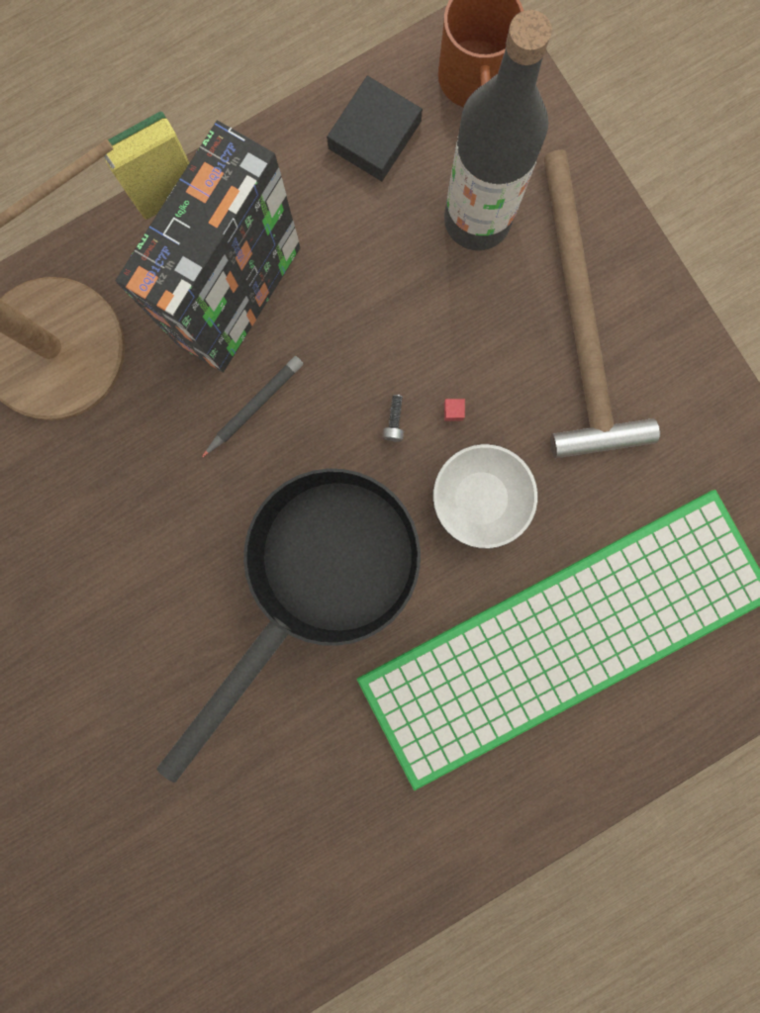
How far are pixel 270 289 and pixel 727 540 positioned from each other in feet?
1.838

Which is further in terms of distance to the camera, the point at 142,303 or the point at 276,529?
the point at 276,529

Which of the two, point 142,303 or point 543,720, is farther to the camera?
point 543,720

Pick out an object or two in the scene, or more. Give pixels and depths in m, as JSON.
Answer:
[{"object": "hammer", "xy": [586, 332], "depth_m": 0.808}, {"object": "box", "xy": [215, 247], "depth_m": 0.637}]

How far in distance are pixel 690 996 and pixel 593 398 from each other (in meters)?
1.551

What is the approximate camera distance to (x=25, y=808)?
0.802 meters

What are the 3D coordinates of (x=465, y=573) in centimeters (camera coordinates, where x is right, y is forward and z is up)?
(9.3, 81.6, -7.2)

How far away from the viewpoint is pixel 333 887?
795mm

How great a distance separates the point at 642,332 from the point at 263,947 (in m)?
0.774

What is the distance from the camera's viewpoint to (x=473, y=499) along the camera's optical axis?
818mm

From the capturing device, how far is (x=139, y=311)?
2.746 ft

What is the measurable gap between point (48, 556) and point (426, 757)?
459mm

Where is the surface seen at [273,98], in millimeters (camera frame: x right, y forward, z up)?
(-256, 1812, 981)

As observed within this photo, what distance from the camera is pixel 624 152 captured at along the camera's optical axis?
180.0 centimetres

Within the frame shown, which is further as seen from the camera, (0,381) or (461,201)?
(0,381)

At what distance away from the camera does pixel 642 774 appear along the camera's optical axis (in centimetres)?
80.1

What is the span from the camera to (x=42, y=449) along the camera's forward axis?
32.56 inches

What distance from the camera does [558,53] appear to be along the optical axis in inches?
71.52
